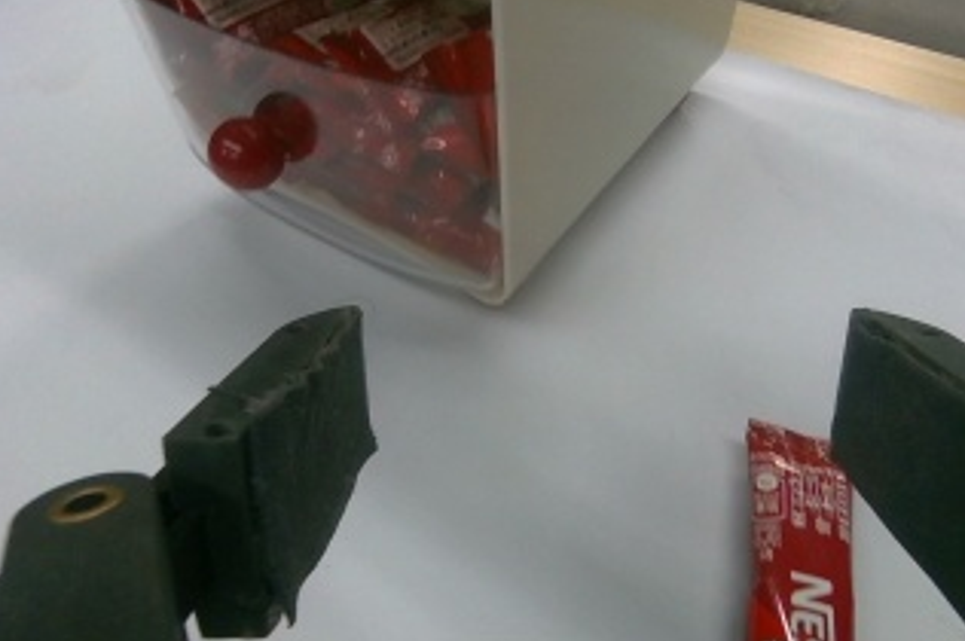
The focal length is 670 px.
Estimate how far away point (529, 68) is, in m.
0.136
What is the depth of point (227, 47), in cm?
17.0
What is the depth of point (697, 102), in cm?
27.4
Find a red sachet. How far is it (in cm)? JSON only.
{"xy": [801, 560], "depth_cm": 13.8}
